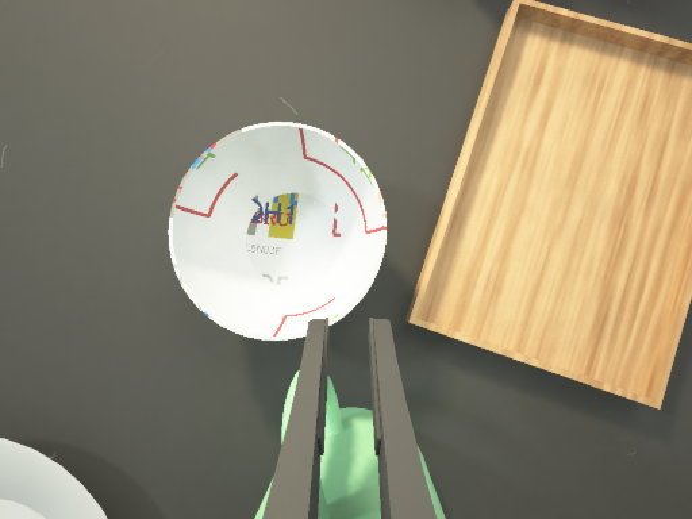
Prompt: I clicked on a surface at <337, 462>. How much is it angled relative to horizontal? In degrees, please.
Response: 90

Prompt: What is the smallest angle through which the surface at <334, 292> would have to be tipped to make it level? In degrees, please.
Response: 57

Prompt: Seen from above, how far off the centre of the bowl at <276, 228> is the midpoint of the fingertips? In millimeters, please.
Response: 51

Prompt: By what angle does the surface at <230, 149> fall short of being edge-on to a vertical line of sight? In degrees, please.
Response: 18

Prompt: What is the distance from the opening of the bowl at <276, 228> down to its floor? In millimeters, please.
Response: 37

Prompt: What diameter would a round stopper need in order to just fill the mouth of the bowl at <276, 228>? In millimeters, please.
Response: 95

